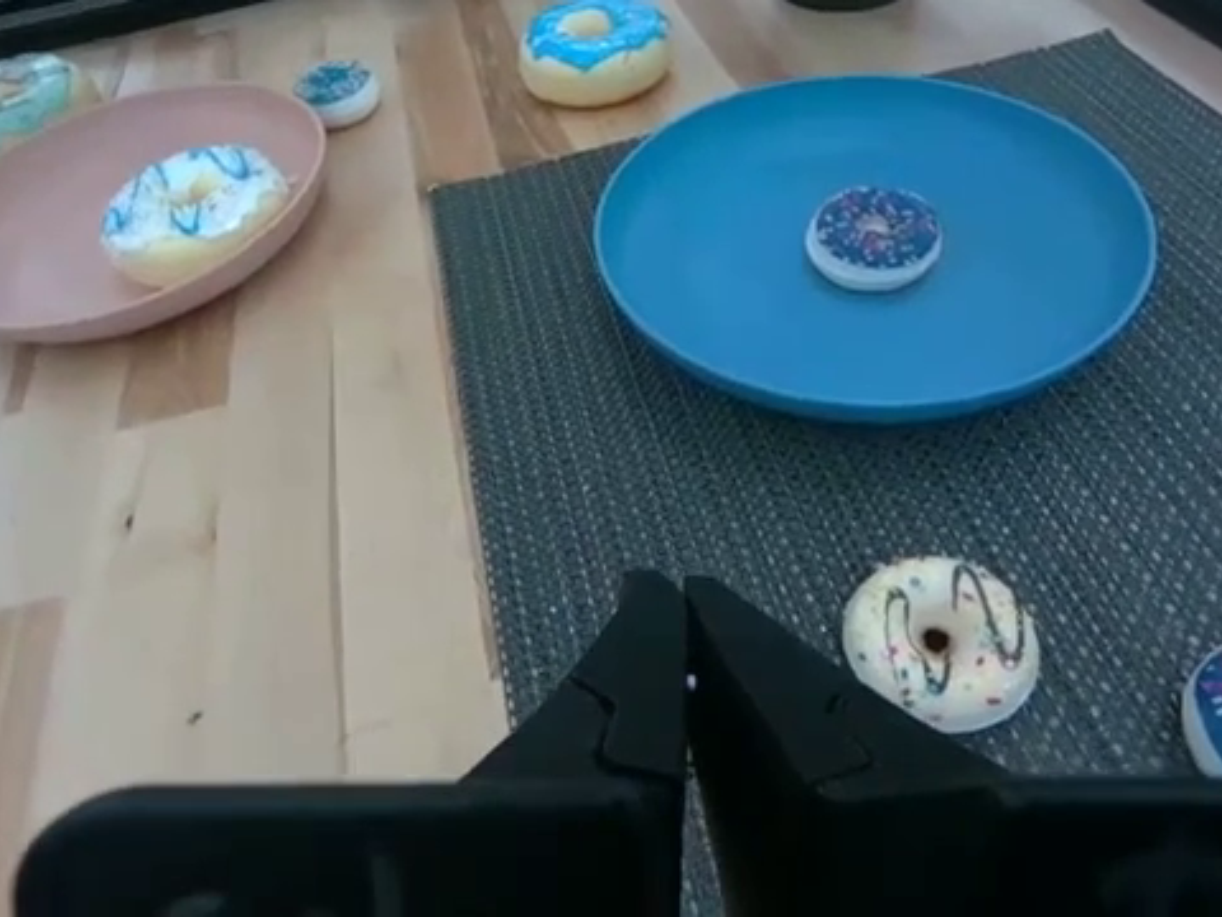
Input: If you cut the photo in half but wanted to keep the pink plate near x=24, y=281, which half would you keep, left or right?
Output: Left
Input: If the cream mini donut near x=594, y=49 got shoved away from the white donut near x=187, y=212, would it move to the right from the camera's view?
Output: Yes
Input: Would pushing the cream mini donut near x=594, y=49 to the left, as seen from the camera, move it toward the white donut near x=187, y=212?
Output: Yes
